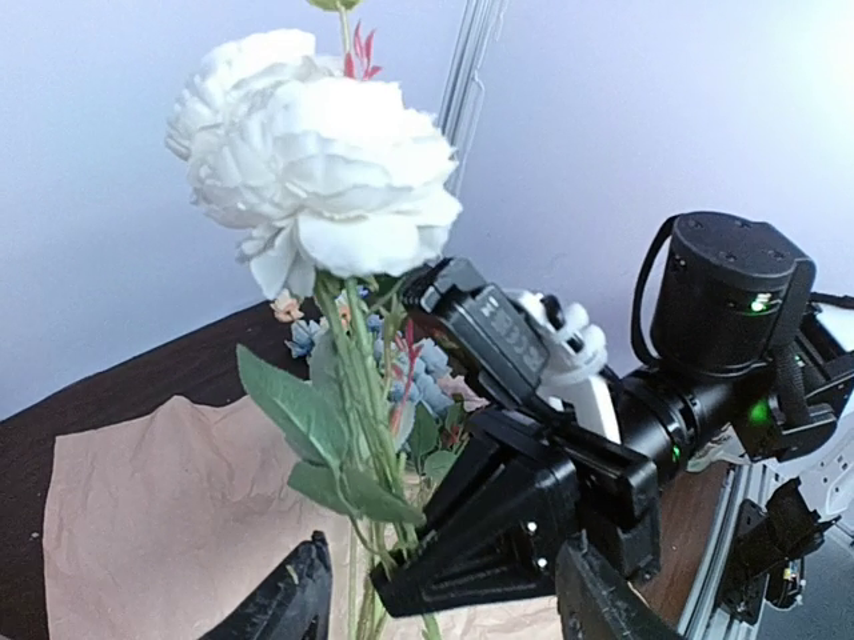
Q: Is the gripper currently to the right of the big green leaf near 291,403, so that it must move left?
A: Yes.
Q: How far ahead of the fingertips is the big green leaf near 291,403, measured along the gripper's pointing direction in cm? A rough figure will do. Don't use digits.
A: Six centimetres.
